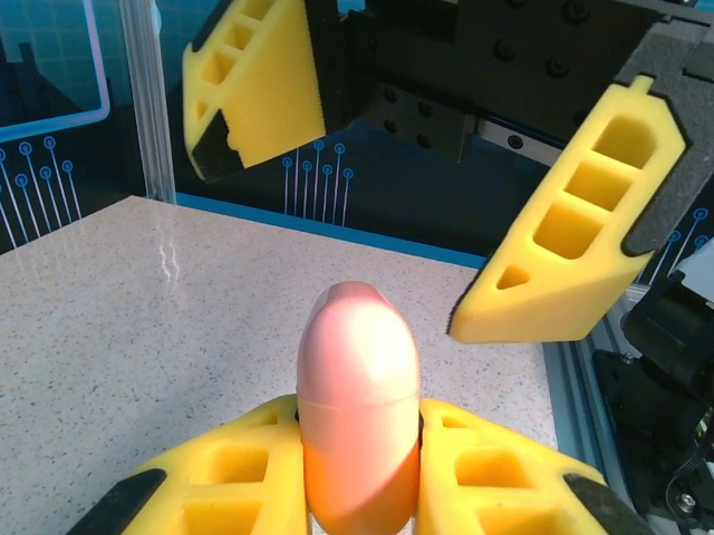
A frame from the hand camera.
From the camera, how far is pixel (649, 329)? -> 36.1 centimetres.
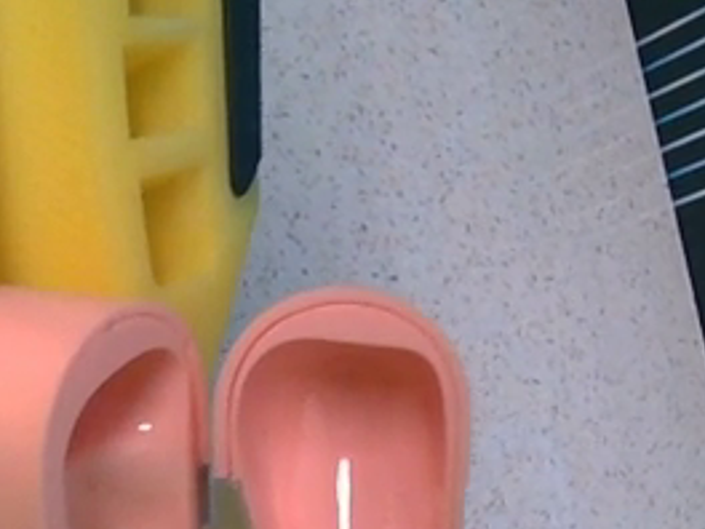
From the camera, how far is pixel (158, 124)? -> 9.9 centimetres.
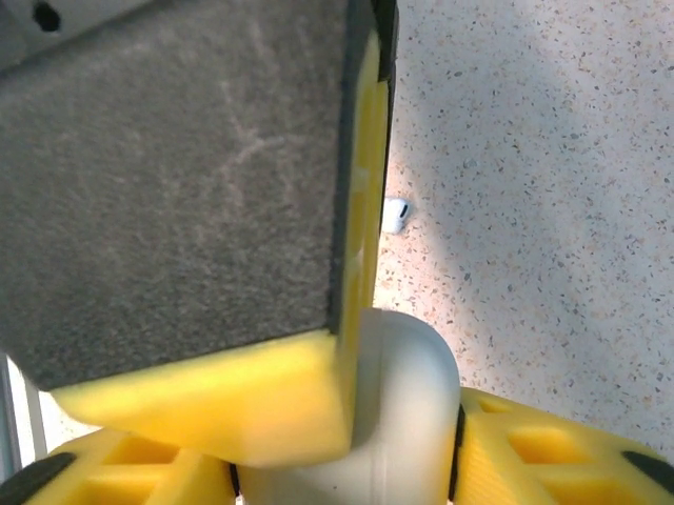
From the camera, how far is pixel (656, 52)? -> 27.4 centimetres.
